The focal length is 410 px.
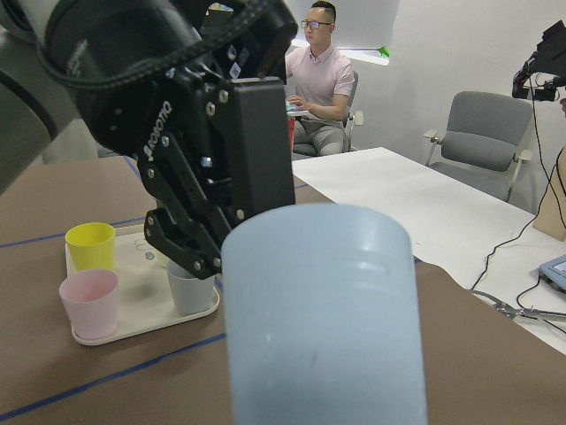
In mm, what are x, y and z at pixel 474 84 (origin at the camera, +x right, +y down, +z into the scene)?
(1218, -810, 2615)

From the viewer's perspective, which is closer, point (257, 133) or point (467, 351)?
point (257, 133)

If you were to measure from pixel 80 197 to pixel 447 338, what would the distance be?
2.763ft

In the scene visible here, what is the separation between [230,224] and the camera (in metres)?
0.20

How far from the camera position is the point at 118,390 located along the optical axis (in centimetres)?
52.2

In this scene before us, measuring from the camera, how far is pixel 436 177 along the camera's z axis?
5.018ft

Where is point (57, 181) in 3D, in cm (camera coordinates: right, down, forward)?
(-57.6, -7.6, 103.8)

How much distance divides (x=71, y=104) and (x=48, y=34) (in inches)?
2.79

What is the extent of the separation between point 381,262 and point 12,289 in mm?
732

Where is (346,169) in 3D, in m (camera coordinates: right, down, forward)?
(0.232, -0.155, 1.523)

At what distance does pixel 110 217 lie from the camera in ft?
2.95

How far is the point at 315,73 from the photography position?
2664mm

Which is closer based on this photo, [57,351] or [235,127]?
[235,127]

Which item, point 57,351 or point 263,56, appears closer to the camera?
point 263,56

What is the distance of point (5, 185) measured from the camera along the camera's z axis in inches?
10.42

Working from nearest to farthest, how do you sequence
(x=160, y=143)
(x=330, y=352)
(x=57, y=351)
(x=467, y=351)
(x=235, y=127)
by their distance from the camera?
(x=330, y=352), (x=235, y=127), (x=160, y=143), (x=57, y=351), (x=467, y=351)

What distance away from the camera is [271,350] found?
4.94 inches

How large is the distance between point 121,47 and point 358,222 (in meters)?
0.14

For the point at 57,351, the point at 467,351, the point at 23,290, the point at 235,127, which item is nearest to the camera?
the point at 235,127

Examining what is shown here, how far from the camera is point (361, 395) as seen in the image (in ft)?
0.39

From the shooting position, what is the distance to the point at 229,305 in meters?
0.14

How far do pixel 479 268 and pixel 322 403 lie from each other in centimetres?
102.0

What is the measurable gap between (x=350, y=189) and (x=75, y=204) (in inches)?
32.62
